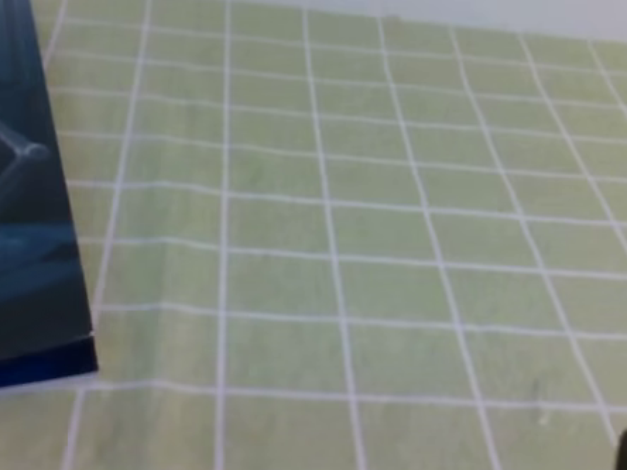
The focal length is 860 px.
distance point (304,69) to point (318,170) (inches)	3.8
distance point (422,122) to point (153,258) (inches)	7.4
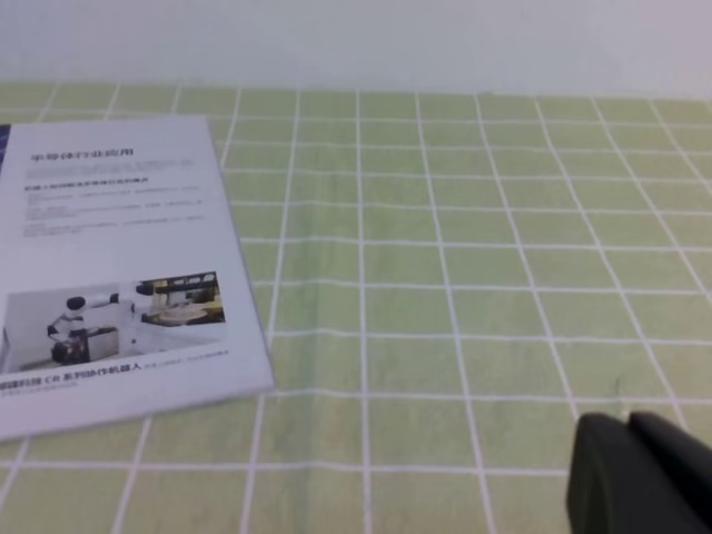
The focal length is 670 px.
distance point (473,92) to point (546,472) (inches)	14.2
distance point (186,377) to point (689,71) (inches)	18.8
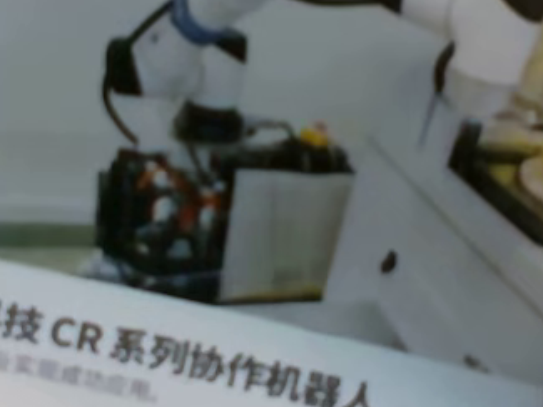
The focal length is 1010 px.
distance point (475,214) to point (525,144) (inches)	0.5
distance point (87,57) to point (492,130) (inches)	2.2
